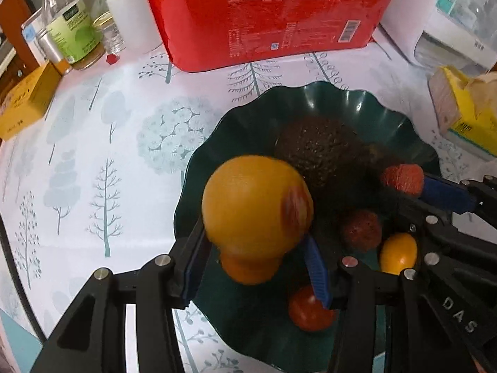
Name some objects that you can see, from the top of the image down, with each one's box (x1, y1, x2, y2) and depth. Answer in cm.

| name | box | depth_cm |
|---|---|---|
| small glass jar | [93, 12, 125, 54] | 24.6 |
| dark brown avocado | [275, 116, 362, 196] | 12.1 |
| yellow cherry tomato | [379, 233, 417, 275] | 12.0 |
| red tomato | [288, 285, 336, 332] | 11.0 |

